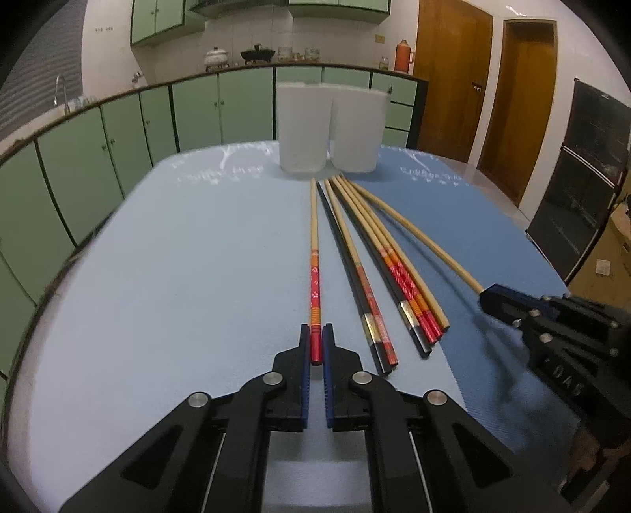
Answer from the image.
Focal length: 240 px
What's the z-distance of pixel (208,76) from the camera?

1346 mm

What's the z-distance of the light blue mat at (178,276) from the camera?

170 mm

What's the z-distance of pixel (330,247) from the camera?

203 mm

